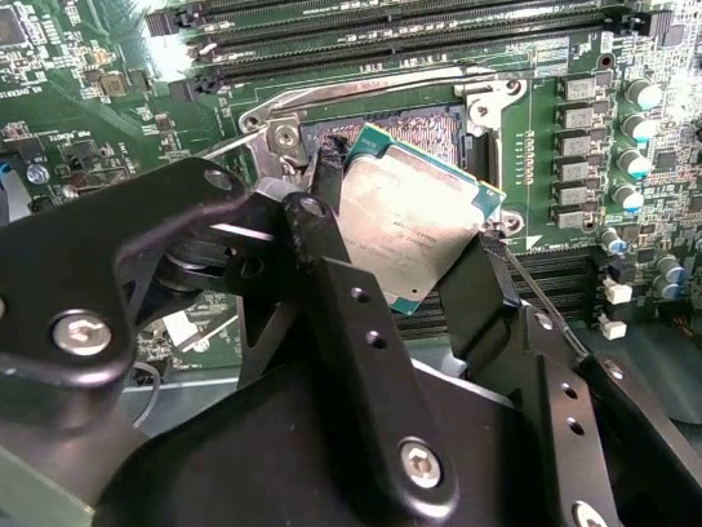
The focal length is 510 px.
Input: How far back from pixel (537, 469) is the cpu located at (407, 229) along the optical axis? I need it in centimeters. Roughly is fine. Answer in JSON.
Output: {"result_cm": 7}
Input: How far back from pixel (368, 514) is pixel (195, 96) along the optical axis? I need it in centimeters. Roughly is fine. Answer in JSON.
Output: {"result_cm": 12}
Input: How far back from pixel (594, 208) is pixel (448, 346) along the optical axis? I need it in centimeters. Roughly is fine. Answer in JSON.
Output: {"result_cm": 4}
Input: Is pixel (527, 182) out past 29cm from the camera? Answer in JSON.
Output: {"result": false}
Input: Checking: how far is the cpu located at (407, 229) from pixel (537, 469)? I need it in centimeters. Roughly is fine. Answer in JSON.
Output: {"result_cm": 8}
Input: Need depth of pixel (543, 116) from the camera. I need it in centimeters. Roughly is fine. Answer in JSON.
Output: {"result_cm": 18}
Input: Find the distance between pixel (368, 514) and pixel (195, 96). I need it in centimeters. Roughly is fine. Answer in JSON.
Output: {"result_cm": 16}
